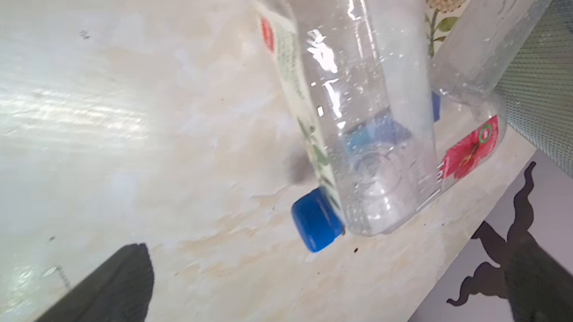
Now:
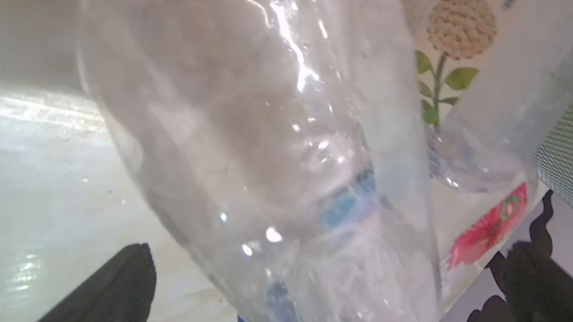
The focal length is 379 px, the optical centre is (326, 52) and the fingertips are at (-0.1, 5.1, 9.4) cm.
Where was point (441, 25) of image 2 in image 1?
out of view
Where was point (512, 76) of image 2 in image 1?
[479, 22]
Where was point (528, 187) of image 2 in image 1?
[498, 119]
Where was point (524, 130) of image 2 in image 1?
[489, 62]
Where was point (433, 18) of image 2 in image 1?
out of view
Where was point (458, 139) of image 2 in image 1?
[446, 63]
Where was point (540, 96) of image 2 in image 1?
[496, 35]
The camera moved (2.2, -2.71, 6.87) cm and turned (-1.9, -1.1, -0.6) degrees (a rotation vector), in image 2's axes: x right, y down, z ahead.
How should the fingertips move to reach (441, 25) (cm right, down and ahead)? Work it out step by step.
In image 1: out of view, so can't triangulate
Depth by eye ≈ 12.0 cm
Right of the camera = (x − centre x) × depth ÷ focal length = (441 − 326) × 12.0 ÷ 379 = 3.6 cm
Down from the camera = (y − centre y) × depth ÷ focal length = (25 − 52) × 12.0 ÷ 379 = -0.9 cm
Offset = (right, down, depth) − fingertips = (3.6, -0.9, 12.0) − (-0.1, 5.1, 9.4) = (3.7, -6.0, 2.6) cm
If I closed now, would that point be between the fingertips? no
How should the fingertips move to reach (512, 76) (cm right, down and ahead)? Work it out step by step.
In image 1: (479, 22)
Lens distortion: small
Corrected for the turn = (479, 22) rotated by (1.9, 1.1, 0.6) degrees = (488, 11)
Disparity in y = 11 − 76 = -65 px
Pixels from centre = 11 − 52 = -41 px
Depth = (focal length × move down − pixels from centre × move ahead) ÷ disparity = (379 × (-2.71) − (-41) × 6.87) ÷ (-65) = (-1027.09 − (-281.67)) ÷ (-65) = -745.42 ÷ (-65) = 11.5 cm
Right of the camera = (x − centre x) × depth ÷ focal length = (512 − 326) × 11.5 ÷ 379 = 5.6 cm
Down from the camera = (y − centre y) × depth ÷ focal length = (76 − 52) × 11.5 ÷ 379 = 0.7 cm
Offset = (right, down, depth) − fingertips = (5.6, 0.7, 11.5) − (-0.1, 5.1, 9.4) = (5.7, -4.4, 2.1) cm
If I closed now, would that point be between the fingertips? no
